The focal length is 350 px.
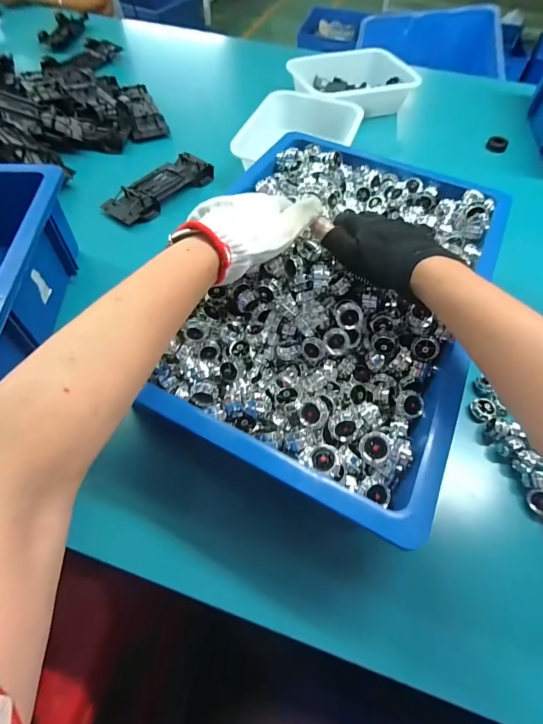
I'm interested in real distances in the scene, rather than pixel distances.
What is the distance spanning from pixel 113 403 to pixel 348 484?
7.32 inches

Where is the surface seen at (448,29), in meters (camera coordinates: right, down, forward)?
(0.825, -1.551, 1.618)

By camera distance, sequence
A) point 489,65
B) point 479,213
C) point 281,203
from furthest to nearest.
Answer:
point 489,65 → point 479,213 → point 281,203

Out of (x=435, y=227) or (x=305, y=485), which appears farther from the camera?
(x=435, y=227)

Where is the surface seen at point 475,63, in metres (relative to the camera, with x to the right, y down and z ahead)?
(0.963, -1.412, 1.637)

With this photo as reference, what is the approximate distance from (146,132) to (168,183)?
0.742 ft

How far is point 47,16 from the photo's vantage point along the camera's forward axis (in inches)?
50.15

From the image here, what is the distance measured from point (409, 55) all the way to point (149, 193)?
1891 millimetres

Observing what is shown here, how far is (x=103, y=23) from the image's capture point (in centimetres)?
120.9

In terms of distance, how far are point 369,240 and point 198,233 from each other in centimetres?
15.6

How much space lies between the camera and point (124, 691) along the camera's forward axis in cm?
54.8

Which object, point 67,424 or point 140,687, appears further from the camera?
point 140,687

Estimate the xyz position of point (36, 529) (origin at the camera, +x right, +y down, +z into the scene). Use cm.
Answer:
(-10.5, 7.5, 15.4)

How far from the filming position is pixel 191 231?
252 millimetres

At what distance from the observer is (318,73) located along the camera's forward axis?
2.709 ft

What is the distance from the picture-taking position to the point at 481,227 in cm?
41.2

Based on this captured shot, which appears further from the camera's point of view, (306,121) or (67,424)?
(306,121)

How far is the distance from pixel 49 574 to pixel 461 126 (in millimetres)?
1113

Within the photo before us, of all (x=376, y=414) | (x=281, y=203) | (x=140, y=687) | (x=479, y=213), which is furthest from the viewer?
(x=140, y=687)

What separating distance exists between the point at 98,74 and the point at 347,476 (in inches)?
40.69

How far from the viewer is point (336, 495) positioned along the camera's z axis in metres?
0.238

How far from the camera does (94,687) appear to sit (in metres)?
0.497

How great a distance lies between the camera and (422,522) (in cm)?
22.9
